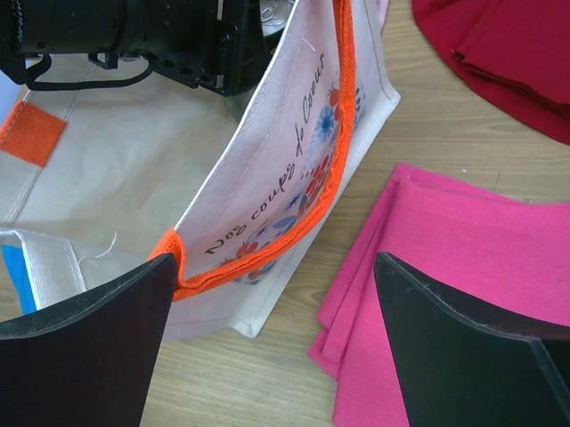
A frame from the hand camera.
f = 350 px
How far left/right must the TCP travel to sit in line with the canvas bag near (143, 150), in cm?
Left by 12.9 centimeters.
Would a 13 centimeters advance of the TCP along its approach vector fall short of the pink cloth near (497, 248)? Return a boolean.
False
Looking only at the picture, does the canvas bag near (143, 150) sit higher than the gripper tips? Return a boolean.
True.
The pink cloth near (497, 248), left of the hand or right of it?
Right.
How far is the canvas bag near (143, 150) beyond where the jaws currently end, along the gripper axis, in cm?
18.0 centimeters.
